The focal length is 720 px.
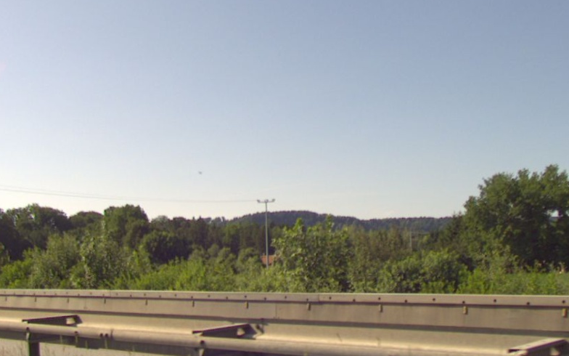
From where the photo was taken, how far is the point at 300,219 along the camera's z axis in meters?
21.4

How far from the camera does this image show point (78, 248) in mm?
27698

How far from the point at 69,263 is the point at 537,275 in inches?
758

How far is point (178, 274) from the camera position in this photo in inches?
1006

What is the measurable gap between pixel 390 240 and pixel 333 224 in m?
1.70

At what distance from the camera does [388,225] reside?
67.7 feet

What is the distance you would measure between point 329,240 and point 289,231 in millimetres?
1209

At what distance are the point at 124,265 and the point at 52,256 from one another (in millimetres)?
3827

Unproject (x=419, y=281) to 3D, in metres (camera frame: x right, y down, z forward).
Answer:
(3.49, 2.62, 18.81)

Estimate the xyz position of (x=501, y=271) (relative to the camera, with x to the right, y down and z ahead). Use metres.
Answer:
(5.74, 2.44, 19.53)

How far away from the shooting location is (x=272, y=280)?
2157 centimetres

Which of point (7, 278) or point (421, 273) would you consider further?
point (7, 278)

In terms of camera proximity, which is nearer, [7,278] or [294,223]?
[294,223]

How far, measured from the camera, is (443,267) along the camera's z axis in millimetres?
19427

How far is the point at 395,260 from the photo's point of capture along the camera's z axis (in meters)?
20.2

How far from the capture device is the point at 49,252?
101 feet

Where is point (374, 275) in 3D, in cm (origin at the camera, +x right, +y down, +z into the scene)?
(243, 258, 1967)

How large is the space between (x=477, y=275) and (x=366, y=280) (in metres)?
2.91

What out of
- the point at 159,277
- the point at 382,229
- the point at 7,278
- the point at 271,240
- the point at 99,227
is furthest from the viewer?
the point at 7,278

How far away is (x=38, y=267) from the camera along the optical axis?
2936 centimetres

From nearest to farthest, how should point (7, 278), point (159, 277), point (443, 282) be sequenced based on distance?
point (443, 282) → point (159, 277) → point (7, 278)

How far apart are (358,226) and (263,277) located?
3.22 m

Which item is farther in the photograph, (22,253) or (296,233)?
(22,253)
